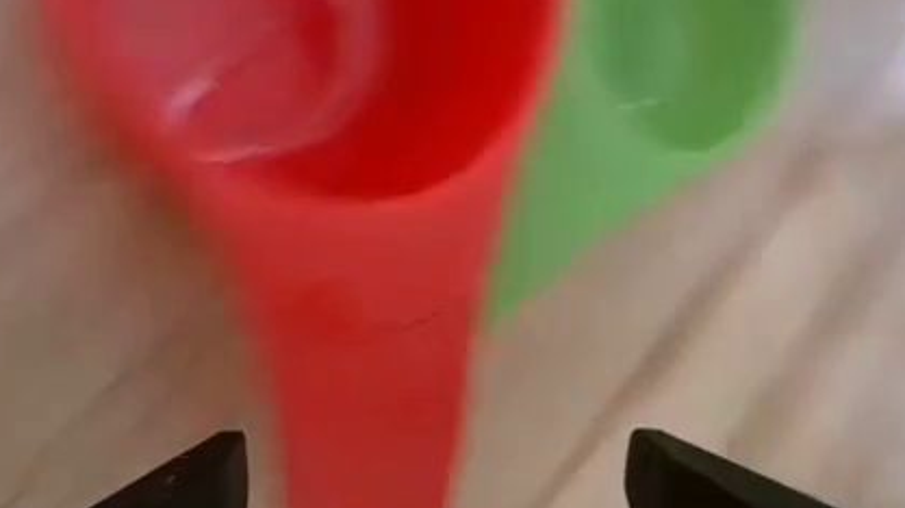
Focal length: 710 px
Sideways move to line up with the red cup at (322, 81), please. left by 0.7 inches
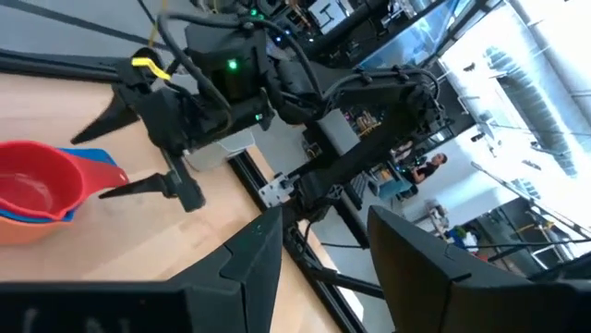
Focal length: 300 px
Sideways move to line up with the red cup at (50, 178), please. left by 9.8 inches
